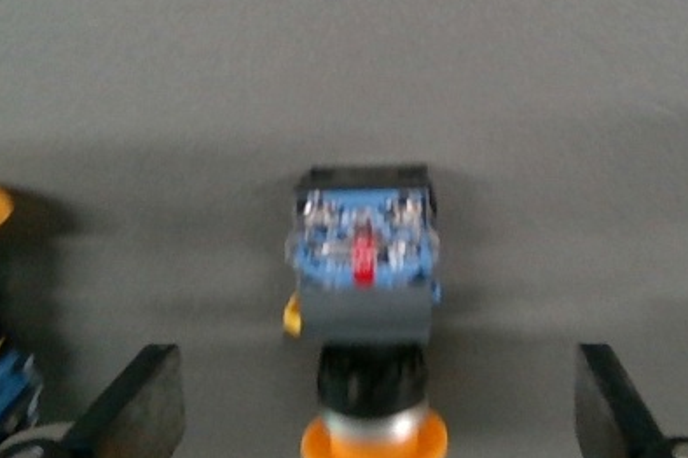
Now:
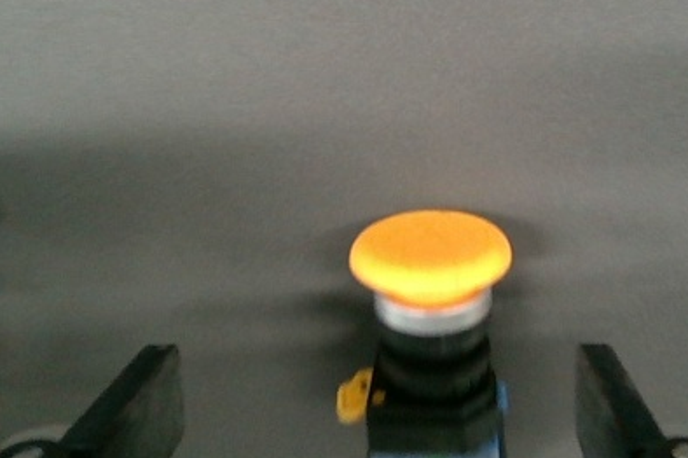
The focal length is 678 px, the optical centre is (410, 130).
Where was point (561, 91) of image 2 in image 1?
[84, 77]
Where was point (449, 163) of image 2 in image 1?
out of view
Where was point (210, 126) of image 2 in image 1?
out of view
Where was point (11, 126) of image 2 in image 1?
out of view
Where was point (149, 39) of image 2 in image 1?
out of view
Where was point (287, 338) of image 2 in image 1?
out of view
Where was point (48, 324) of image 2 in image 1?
out of view
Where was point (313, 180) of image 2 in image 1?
out of view
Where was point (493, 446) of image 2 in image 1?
out of view
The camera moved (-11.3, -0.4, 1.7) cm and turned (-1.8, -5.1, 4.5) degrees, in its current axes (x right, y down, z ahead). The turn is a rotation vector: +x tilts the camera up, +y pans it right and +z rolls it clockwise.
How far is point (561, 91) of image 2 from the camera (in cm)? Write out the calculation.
Same point in image 1: (84, 77)
Lens distortion: small
Corrected for the turn = (84, 77) rotated by (1.8, 5.1, -4.5) degrees = (151, 80)
Parallax in x = 151 − 561 = -410 px
Pixels from centre = 151 − 410 = -259 px
Depth = (focal length × move right − pixels from centre × move ahead) / parallax = (678 × (-11.3) − (-259) × 1.7) / (-410) = (-7661.4 − (-440.3)) / (-410) = -7221.1 / (-410) = 17.6 cm
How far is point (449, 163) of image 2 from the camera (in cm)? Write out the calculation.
Same point in image 1: out of view, so can't triangulate
Estimated depth ≈ 18.1 cm
